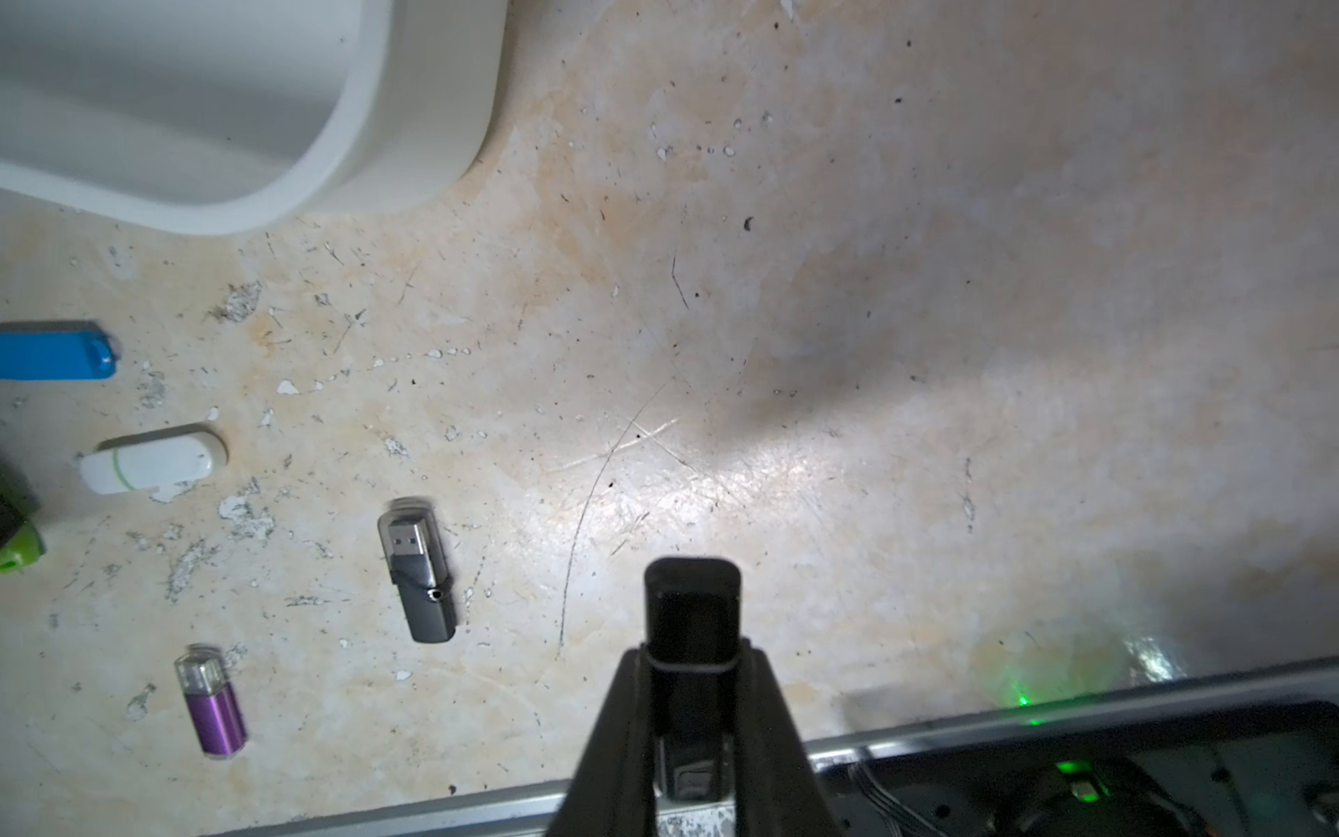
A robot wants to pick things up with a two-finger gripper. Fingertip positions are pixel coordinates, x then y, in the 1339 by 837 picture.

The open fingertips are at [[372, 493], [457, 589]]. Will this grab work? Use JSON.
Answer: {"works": false, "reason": "slips"}

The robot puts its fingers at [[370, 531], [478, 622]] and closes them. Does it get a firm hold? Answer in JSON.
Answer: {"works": false, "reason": "slips"}

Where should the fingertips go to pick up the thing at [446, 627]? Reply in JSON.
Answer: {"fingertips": [[379, 578], [472, 569]]}

